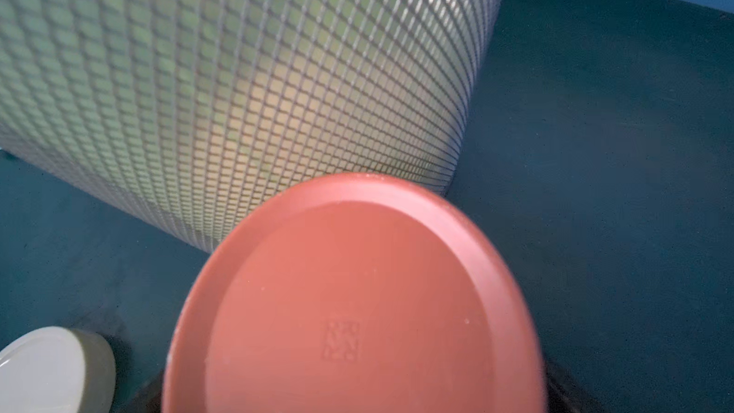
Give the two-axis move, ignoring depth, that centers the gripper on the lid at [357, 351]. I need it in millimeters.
1 millimeter right; 30 millimeters up
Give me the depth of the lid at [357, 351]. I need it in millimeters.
64 millimeters
